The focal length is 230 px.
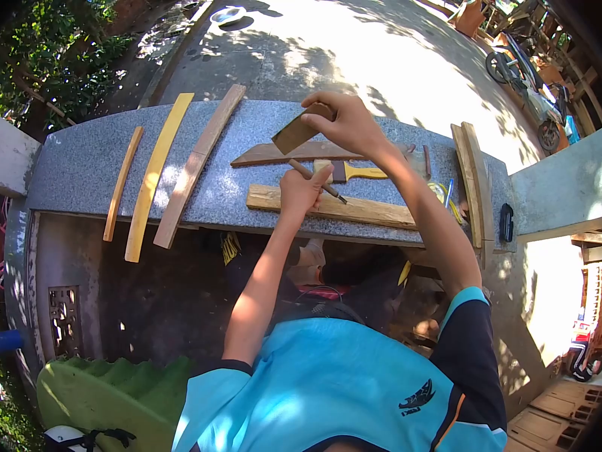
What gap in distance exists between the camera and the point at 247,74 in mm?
1562

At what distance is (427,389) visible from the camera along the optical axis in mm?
169

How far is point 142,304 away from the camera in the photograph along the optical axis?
967 mm

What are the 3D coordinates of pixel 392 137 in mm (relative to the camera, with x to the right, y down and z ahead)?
(225, -217, 505)

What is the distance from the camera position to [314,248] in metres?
0.880

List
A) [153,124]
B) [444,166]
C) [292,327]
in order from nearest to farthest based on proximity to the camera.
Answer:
[292,327] < [153,124] < [444,166]

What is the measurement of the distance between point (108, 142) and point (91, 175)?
0.102m

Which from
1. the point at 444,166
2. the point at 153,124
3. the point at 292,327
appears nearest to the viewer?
the point at 292,327

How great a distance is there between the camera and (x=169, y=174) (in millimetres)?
441

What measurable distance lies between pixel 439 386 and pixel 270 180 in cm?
43.7

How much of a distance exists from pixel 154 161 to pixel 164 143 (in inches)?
1.93

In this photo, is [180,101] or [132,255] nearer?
[132,255]

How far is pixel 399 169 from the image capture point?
0.248 m

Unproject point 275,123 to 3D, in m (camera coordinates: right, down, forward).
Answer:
(-0.055, -0.231, 0.481)

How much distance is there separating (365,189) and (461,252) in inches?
10.52

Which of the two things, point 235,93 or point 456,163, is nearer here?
point 235,93

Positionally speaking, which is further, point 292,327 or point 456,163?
point 456,163

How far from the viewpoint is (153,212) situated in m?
0.422

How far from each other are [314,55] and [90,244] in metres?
2.246

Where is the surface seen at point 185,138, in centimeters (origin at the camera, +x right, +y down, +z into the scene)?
(-26.4, -20.6, 46.0)

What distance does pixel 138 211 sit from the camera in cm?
41.6

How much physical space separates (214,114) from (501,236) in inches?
33.35

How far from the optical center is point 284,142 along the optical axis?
34.9 centimetres
